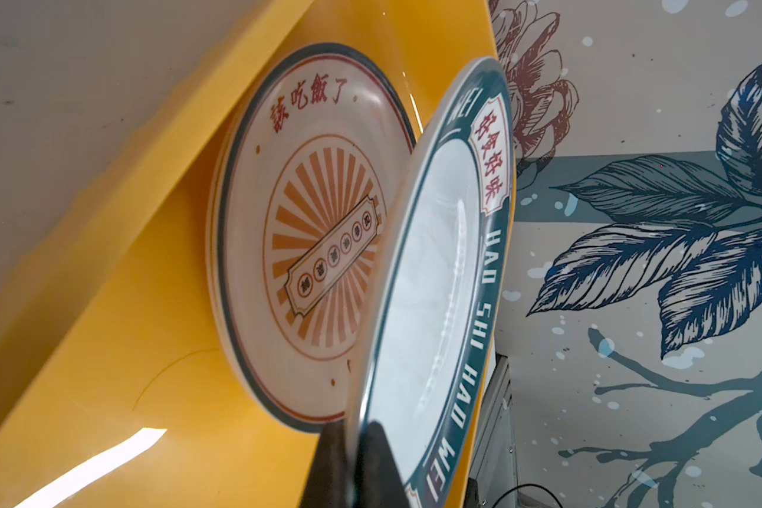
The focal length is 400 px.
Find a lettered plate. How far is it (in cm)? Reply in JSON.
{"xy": [314, 161], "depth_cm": 19.9}
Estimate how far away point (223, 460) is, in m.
0.173
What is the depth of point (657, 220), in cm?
47.7
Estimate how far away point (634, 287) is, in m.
0.511
